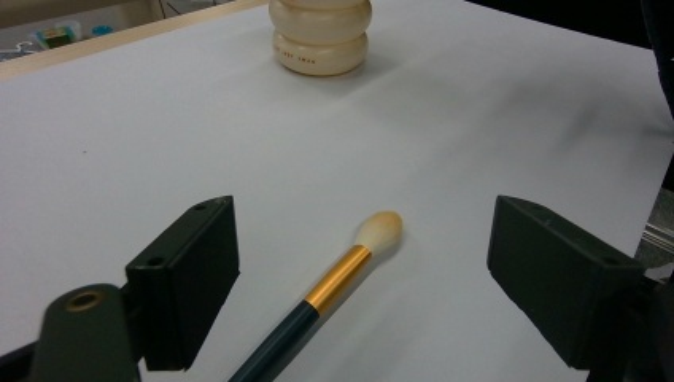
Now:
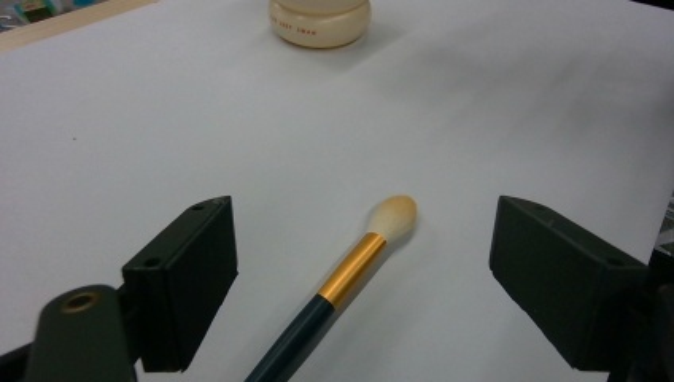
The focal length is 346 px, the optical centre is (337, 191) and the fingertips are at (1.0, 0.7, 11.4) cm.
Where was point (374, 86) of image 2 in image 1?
[368, 111]
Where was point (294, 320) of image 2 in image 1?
[280, 324]
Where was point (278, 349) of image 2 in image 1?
[264, 351]
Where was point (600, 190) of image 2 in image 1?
[584, 203]
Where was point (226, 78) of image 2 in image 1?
[229, 101]
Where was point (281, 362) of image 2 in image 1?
[264, 363]
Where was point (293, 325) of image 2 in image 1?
[278, 329]
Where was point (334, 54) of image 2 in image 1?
[333, 82]
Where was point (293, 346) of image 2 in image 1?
[277, 348]
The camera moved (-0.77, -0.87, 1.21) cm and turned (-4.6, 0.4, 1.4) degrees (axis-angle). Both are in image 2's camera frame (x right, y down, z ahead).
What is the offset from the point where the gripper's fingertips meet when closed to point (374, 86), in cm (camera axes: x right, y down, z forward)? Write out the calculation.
Match in image 1: (368, 111)
Lens distortion: small
Corrected for the turn = (368, 111) rotated by (4.6, -0.4, -1.4) degrees = (364, 80)
Shift in x = 364 - 374 = -10 px
Pixels from centre = 364 - 337 = 27 px
Depth = (focal length · move right - pixels from centre · move ahead) / shift = (346 · (-0.77) - 27 · 1.21) / (-10) = (-266.42 - 32.67) / (-10) = -299.09 / (-10) = 29.9 cm
Right of the camera = (x - centre x) · depth / focal length = (374 - 337) · 29.9 / 346 = 3.2 cm
Down from the camera = (y - centre y) · depth / focal length = (86 - 191) · 29.9 / 346 = -9.1 cm
From the fingertips = (right, down, depth) - fingertips = (3.2, -9.1, 29.9) - (1.0, 0.7, 11.4) = (2.2, -9.8, 18.5) cm
If I closed now, would that point be between the fingertips? no
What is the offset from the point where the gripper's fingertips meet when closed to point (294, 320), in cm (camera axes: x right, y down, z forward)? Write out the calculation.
Match in image 1: (280, 324)
Lens distortion: small
Corrected for the turn = (280, 324) rotated by (4.6, -0.4, -1.4) degrees = (282, 294)
Shift in y = 294 - 320 = -26 px
Pixels from centre = 294 - 191 = 103 px
Depth = (focal length · move down - pixels from centre · move ahead) / shift = (346 · (-0.87) - 103 · 1.21) / (-26) = (-301.02 - 124.63) / (-26) = -425.65 / (-26) = 16.4 cm
Right of the camera = (x - centre x) · depth / focal length = (294 - 337) · 16.4 / 346 = -2.0 cm
Down from the camera = (y - centre y) · depth / focal length = (320 - 191) · 16.4 / 346 = 6.1 cm
From the fingertips = (right, down, depth) - fingertips = (-2.0, 6.1, 16.4) - (1.0, 0.7, 11.4) = (-3.0, 5.4, 5.0) cm
If I closed now, would that point be between the fingertips? no
